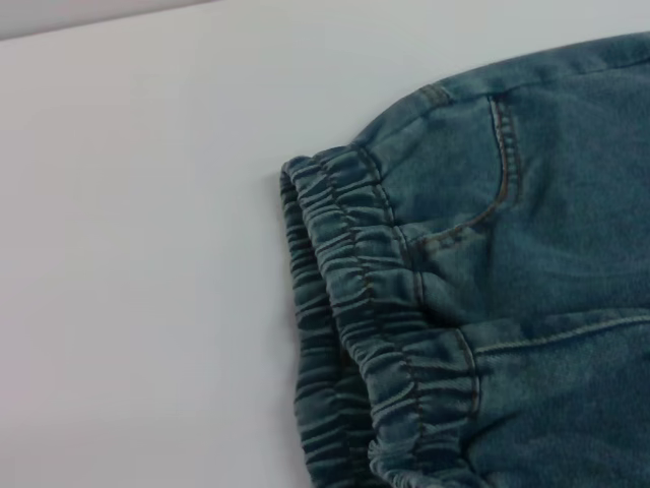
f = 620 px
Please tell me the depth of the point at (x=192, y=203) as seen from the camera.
around 325 mm
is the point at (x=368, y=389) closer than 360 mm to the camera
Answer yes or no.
yes
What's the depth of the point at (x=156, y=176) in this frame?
around 336 mm
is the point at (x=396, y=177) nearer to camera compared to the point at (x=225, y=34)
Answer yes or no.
yes
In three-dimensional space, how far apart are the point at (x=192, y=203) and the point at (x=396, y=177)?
around 107 mm
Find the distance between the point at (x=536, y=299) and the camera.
around 269 mm
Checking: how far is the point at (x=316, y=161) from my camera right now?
around 310 mm
